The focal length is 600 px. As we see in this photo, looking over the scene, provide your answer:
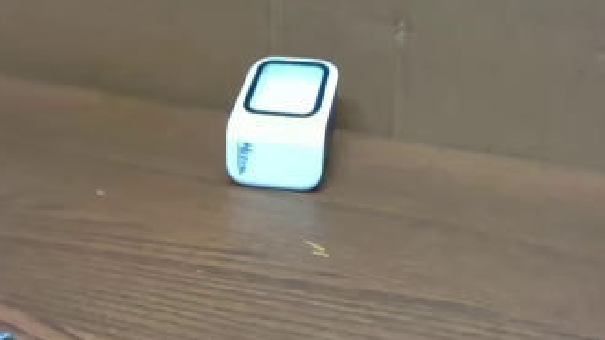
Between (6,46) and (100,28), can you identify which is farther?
(6,46)

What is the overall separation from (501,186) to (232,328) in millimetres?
299

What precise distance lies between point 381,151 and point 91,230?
29.8 cm

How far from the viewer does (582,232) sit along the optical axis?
48.7 cm

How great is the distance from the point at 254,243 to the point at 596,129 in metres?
0.353

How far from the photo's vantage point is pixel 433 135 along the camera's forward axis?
64.6cm

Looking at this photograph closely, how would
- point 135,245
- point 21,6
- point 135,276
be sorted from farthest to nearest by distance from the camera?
point 21,6, point 135,245, point 135,276

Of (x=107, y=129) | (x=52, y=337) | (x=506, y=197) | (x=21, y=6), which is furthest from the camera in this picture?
(x=21, y=6)

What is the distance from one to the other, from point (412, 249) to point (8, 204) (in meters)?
0.350

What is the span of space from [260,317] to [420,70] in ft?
1.116

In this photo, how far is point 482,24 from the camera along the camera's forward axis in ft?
1.899

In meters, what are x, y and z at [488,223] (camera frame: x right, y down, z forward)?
(0.155, 0.044, 0.498)

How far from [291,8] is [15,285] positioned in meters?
0.397

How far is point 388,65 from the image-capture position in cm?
63.6

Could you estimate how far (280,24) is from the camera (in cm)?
67.0

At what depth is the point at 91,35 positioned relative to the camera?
79.5cm

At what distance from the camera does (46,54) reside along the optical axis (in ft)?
2.768

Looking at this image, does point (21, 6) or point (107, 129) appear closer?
point (107, 129)

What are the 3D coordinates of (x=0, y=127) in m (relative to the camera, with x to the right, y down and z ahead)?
(-0.345, -0.049, 0.681)

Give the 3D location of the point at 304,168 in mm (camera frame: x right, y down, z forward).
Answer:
(2, -2, 534)

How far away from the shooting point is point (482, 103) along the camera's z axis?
2.004 feet

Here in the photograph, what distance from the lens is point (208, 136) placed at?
0.661m
